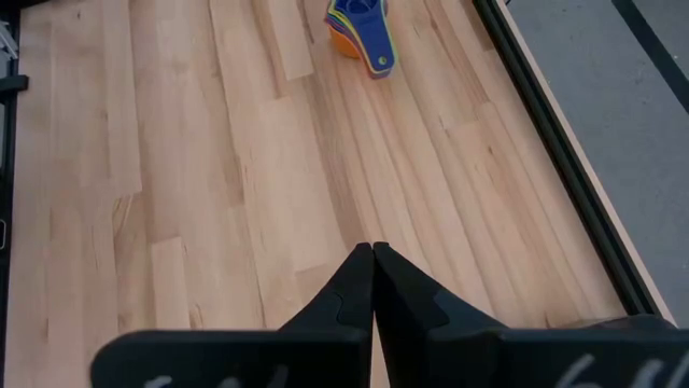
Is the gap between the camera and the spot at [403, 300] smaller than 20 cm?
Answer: Yes
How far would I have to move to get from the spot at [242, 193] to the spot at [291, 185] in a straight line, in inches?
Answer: 2.6
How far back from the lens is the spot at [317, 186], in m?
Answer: 0.453
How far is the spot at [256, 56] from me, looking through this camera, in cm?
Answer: 52.4
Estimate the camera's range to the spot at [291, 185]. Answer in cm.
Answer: 45.7
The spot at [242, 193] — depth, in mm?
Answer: 461
